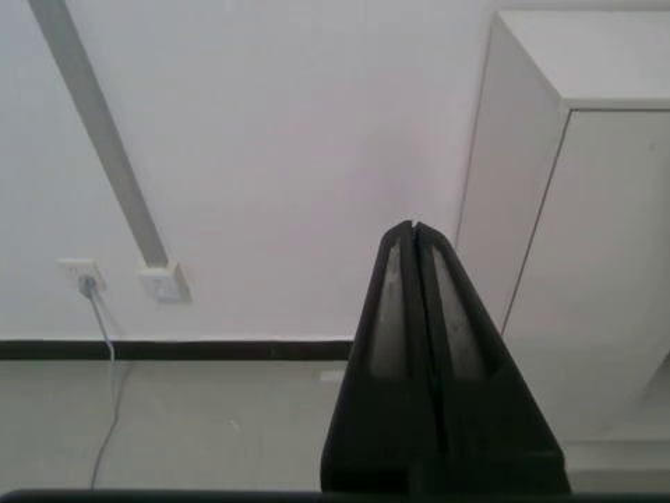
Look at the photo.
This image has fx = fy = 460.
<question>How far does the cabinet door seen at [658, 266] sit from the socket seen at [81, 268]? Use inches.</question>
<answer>~38 inches</answer>
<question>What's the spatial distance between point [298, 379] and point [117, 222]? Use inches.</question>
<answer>~20 inches</answer>
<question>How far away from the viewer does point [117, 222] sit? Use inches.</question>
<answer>~34 inches</answer>
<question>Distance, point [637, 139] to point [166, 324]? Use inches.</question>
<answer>~37 inches</answer>
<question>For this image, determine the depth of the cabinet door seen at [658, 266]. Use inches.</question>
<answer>~19 inches</answer>
